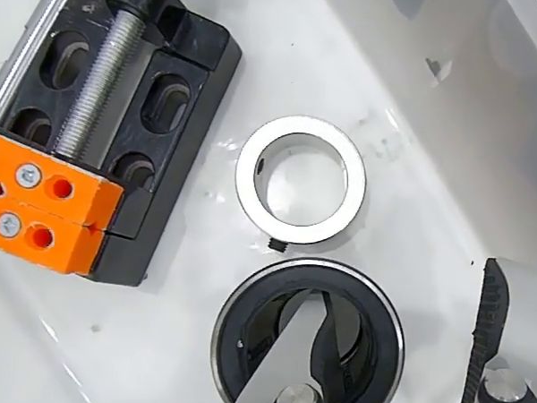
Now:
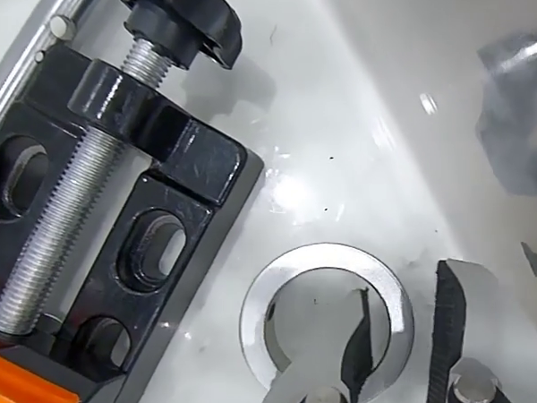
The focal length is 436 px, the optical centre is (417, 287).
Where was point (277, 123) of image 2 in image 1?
[250, 23]
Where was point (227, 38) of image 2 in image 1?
out of view
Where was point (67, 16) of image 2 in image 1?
out of view
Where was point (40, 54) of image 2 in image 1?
out of view
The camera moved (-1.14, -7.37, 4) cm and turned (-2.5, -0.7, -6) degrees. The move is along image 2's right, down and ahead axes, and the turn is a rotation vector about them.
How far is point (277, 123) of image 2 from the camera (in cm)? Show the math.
In image 1: (250, 23)
Lens distortion: too large to triangulate
Estimated depth ≈ 13.3 cm
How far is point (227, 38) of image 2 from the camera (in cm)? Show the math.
In image 1: out of view, so can't triangulate
Estimated depth ≈ 10.6 cm
